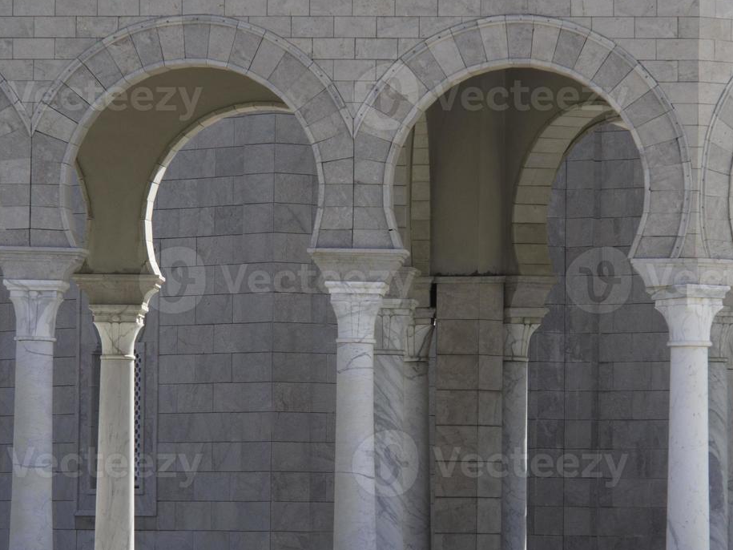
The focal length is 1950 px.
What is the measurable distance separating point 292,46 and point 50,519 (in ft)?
15.7

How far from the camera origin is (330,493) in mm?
26054

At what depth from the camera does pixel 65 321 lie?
27.3 metres

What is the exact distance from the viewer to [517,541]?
2101 cm

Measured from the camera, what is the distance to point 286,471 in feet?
85.5

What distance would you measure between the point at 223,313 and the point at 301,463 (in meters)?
2.31

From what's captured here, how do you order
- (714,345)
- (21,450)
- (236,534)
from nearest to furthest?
(21,450), (714,345), (236,534)

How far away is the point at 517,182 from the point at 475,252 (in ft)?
3.07

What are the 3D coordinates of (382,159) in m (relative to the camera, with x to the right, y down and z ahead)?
(0.14, -1.04, 17.60)

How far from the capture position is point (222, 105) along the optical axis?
20.9 m

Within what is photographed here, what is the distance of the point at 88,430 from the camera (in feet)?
89.0

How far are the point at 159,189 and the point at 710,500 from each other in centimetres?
1045

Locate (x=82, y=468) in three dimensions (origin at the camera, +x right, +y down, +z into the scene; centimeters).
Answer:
(-394, 268, 2696)

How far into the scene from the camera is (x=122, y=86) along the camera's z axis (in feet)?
58.4

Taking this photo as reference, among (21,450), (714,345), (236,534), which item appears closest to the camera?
(21,450)

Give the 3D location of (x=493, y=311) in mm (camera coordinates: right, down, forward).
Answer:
(1353, 390, 20819)

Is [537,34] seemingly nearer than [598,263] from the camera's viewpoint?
Yes

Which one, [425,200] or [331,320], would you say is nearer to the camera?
[425,200]

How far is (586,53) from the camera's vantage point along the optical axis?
17.5 m

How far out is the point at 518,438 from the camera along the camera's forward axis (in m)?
21.1

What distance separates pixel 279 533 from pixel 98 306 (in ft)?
20.3

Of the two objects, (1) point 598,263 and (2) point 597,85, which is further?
(1) point 598,263

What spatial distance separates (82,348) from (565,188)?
23.3ft
